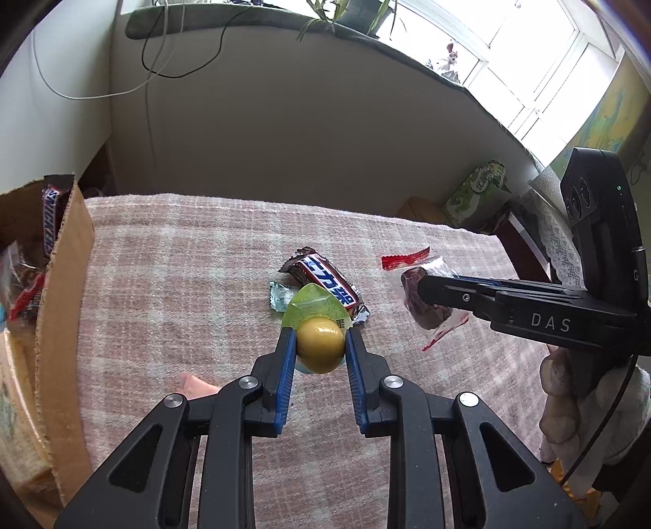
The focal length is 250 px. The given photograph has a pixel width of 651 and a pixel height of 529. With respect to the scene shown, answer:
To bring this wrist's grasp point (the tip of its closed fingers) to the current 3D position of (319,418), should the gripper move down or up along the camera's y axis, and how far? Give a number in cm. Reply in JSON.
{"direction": "down", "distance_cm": 6.9}

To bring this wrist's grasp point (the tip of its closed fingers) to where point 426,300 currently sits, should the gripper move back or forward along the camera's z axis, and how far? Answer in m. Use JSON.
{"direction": "forward", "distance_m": 0.029}

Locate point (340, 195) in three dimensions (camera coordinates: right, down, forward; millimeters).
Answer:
(60, -233, 748)

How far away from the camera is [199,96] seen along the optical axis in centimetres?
39.4

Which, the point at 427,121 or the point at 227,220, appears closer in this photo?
the point at 227,220

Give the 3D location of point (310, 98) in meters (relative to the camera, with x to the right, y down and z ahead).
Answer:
(-0.023, -0.386, 0.466)

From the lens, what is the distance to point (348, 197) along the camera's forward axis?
764mm

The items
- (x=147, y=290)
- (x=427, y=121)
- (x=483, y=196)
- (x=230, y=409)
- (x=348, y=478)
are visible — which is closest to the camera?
(x=230, y=409)

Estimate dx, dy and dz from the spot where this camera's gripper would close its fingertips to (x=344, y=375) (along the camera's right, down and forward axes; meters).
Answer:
(0.018, 0.045, 0.048)

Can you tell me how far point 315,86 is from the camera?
1.453 feet

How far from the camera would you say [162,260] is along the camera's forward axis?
0.563 ft

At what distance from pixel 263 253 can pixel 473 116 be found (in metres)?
0.755

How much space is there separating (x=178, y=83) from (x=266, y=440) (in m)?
0.609

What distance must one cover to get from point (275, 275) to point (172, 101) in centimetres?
49.9

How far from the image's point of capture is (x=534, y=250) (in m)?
0.679

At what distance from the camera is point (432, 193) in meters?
0.826

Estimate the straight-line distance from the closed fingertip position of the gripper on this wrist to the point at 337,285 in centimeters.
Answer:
6.9

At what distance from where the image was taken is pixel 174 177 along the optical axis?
54.2 centimetres

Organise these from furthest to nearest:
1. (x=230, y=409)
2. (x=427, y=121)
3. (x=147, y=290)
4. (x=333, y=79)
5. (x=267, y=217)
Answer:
(x=427, y=121)
(x=333, y=79)
(x=267, y=217)
(x=147, y=290)
(x=230, y=409)

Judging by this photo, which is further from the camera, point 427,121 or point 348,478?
point 427,121

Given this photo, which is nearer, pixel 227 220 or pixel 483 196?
pixel 227 220

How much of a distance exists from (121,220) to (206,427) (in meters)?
0.207

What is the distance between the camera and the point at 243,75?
384mm

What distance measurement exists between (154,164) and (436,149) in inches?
31.59

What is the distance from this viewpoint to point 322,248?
0.780ft

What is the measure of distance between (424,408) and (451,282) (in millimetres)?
100

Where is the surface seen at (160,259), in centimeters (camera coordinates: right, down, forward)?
(-12.9, -0.9, 17.2)
